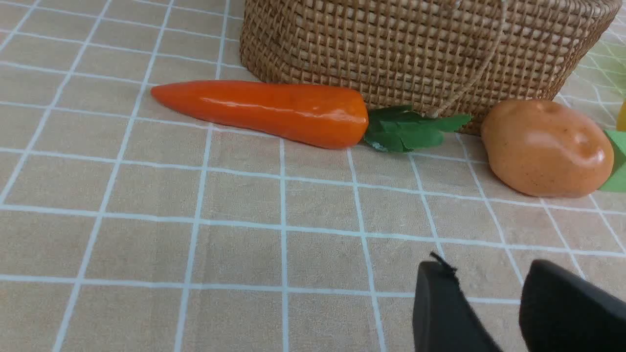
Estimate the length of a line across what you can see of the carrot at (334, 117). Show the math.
Real size ≈ 20.9 cm
Edge pixels: (154, 97), (448, 130)
Size in the image = √((448 − 154)² + (130 − 97)²) = 296 px
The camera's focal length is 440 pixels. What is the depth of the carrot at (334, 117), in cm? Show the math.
Distance from the camera = focal length × real size ÷ size in the image = 440 × 20.9 ÷ 296 = 31.1 cm
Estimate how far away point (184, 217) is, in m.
0.251
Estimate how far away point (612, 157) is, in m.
0.305
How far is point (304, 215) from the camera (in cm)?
27.6
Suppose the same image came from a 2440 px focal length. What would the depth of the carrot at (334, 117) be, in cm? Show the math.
Distance from the camera = focal length × real size ÷ size in the image = 2440 × 20.9 ÷ 296 = 172.3 cm
